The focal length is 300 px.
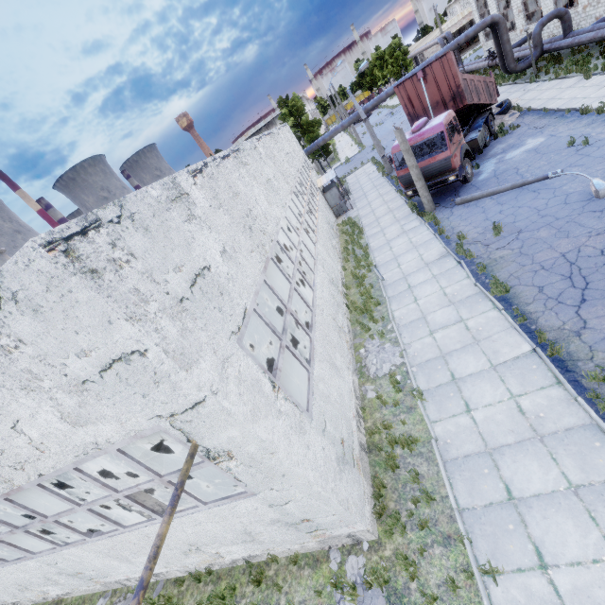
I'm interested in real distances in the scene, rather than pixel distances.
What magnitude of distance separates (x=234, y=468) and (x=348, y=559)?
3.65 meters

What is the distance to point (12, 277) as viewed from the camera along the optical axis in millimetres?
3354

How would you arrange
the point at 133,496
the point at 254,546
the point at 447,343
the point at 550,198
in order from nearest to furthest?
the point at 133,496 → the point at 254,546 → the point at 447,343 → the point at 550,198

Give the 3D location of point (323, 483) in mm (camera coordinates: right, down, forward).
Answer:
(398, 3387, 5660)

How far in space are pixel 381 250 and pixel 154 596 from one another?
15.9 meters

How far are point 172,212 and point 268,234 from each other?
4029 mm

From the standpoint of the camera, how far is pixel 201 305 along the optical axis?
4941mm

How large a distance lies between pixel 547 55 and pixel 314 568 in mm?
38150

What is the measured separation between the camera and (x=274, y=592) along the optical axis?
22.6 feet

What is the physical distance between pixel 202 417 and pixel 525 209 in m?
13.8

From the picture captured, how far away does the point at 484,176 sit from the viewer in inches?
626

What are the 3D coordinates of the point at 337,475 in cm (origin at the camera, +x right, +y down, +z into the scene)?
(73, 356, 625)

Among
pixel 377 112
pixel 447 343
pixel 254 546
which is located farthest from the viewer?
pixel 377 112

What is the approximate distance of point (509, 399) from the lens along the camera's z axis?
709 centimetres

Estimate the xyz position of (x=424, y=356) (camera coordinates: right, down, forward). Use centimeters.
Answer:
(380, 169, 940)

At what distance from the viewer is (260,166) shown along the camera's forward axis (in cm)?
1188

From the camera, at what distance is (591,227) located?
9445mm

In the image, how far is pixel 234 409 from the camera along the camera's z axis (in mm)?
4512

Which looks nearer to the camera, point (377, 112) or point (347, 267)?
point (347, 267)

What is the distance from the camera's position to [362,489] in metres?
6.91

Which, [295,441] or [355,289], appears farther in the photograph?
[355,289]

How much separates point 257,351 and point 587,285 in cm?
1283

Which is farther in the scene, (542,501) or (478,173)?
(478,173)
